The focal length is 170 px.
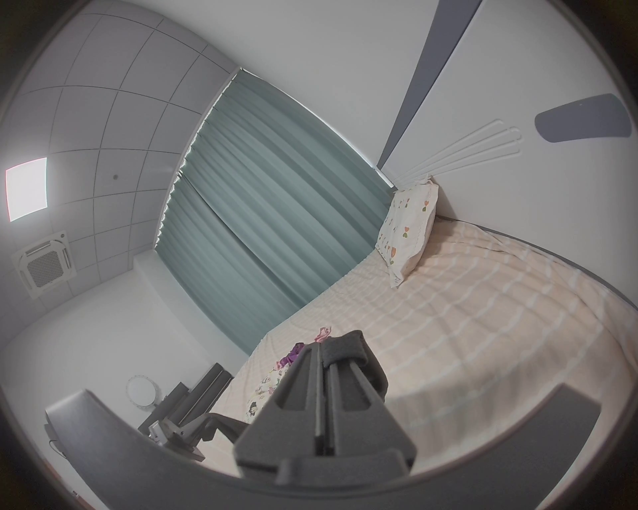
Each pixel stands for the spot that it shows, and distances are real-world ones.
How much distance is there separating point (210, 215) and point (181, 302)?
5.605 ft

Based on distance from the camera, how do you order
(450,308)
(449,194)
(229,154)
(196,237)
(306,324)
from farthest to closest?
(196,237) > (229,154) > (306,324) > (449,194) > (450,308)

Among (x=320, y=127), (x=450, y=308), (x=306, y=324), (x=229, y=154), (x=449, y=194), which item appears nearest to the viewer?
(x=450, y=308)

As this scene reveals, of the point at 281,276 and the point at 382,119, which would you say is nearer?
the point at 382,119

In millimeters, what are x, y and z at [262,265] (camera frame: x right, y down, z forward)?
(-676, 127, 2017)

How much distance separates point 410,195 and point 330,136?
1.187 m

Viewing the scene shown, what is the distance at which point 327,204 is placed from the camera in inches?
64.05

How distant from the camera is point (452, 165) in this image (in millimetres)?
350

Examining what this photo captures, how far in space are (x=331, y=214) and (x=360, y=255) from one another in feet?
1.626

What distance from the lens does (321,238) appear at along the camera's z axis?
5.710ft

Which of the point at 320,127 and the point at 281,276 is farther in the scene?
the point at 281,276

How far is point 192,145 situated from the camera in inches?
68.24

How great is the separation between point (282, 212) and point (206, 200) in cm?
112.9

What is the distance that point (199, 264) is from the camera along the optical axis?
228.2 centimetres

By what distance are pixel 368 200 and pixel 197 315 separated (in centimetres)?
314.7

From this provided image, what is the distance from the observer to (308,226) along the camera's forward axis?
173.0 centimetres

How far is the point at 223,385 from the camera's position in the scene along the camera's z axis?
6.850 ft

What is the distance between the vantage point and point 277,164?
5.261 ft

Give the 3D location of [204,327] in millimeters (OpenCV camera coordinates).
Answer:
(-1938, 1231, 2462)

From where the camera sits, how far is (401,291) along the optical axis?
60.0cm

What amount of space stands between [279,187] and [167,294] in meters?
2.648

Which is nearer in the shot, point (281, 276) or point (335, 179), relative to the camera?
point (335, 179)

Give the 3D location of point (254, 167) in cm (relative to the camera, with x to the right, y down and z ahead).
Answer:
(-68.8, -94.2, 166.3)
